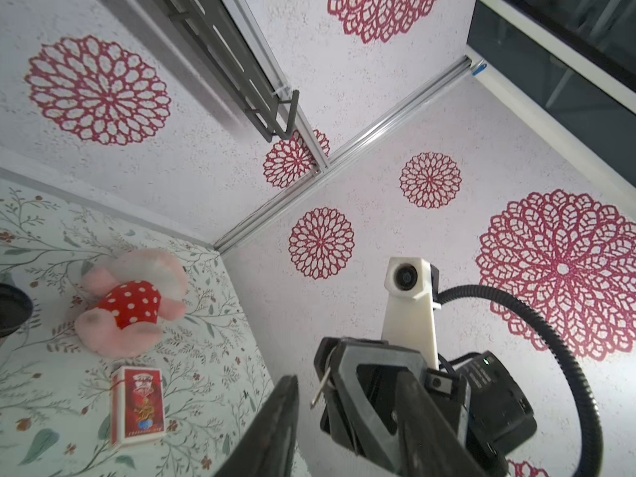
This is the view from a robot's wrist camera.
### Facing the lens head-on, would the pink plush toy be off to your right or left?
right

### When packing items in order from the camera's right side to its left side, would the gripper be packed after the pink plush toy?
no

